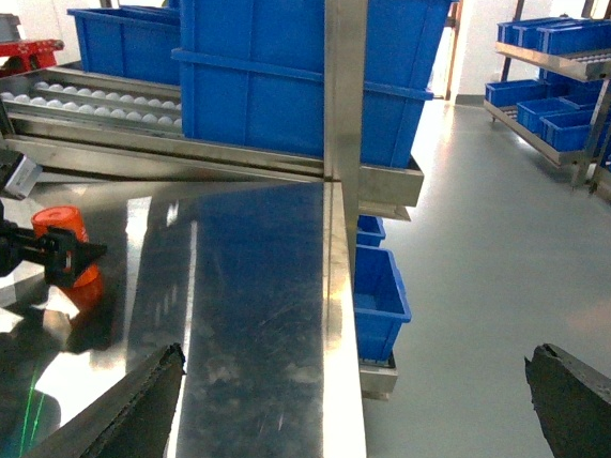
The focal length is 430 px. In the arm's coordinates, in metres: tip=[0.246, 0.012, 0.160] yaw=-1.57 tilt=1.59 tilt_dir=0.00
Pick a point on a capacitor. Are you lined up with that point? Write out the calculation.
Capacitor: at (59, 219)
Spot straight below the gripper: below the picture
Offset right in the picture ≈ -0.285 m
Offset up in the picture ≈ 0.329 m
Picture right, in the arm's axes = (cos(yaw), sin(yaw)) = (cos(-1.57), sin(-1.57)) = (0.001, -1.000)
Picture up, in the arm's axes = (-sin(yaw), cos(yaw)) = (1.000, 0.001)
Move = offset right × picture right + offset up × picture up = -0.285 × (0.001, -1.000) + 0.329 × (1.000, 0.001) = (0.329, 0.285) m
Target = tip + move = (0.246, 0.012) + (0.329, 0.285) = (0.575, 0.297) m
Distance to move = √(0.329² + 0.285²) = 0.435 m
Lined up (within 0.02 m)? 0.435 ≥ 0.02, so no
